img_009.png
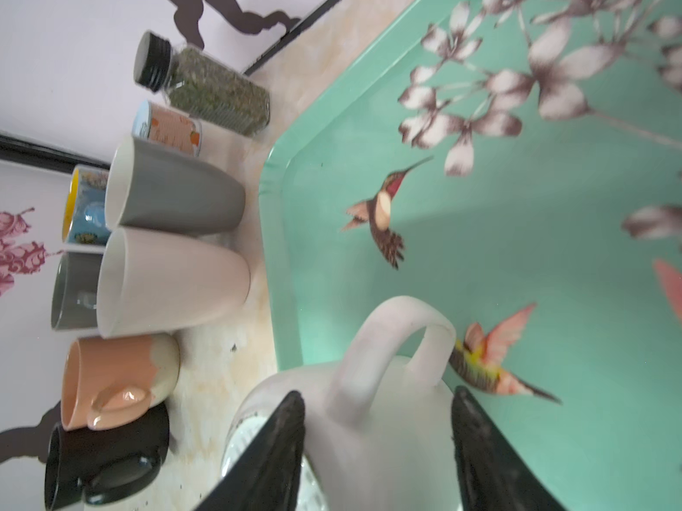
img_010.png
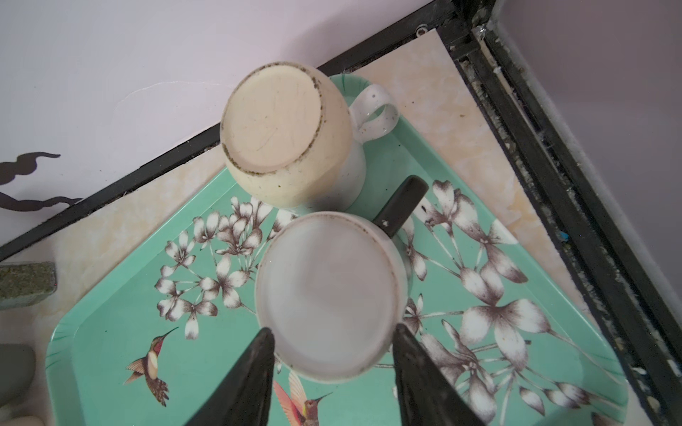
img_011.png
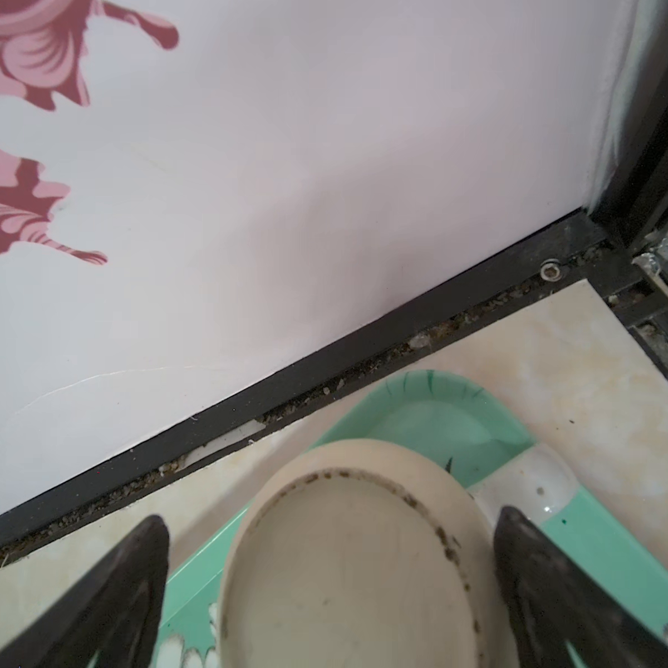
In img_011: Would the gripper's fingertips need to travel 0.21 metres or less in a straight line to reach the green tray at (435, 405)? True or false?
true
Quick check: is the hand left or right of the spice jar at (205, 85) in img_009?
right
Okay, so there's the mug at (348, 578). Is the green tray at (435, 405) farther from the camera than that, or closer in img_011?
farther
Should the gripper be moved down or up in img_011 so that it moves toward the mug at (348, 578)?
down
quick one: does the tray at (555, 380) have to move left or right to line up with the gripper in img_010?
left
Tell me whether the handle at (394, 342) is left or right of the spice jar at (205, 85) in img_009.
right
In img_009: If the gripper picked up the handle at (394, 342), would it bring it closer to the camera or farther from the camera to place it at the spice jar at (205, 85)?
farther
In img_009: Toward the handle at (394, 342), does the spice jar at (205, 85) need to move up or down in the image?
down
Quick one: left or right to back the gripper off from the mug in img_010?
right
